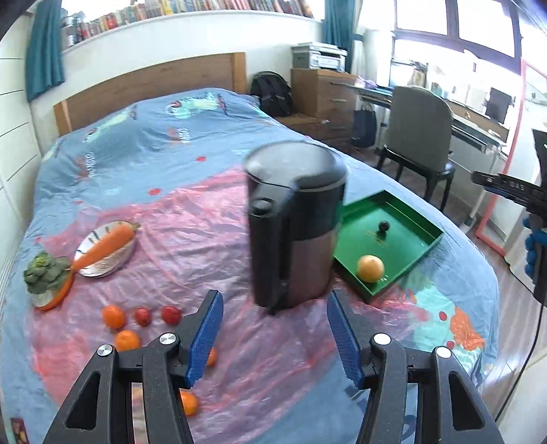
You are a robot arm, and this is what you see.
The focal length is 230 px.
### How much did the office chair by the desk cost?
I can't tell what the chair cost from what I see.

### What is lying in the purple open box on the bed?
The open box on the bed is green, not purple, and it holds a rounded brownish item and a small dark one.

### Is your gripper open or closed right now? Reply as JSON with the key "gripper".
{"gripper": "open"}

### Which is the far one, pixel (209, 131) or pixel (222, 154)?
pixel (209, 131)

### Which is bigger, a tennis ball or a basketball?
A basketball is bigger than a tennis ball.

### Which object has the greater depth, the bed @ (132, 161) or pixel (104, 320)?
bed @ (132, 161)

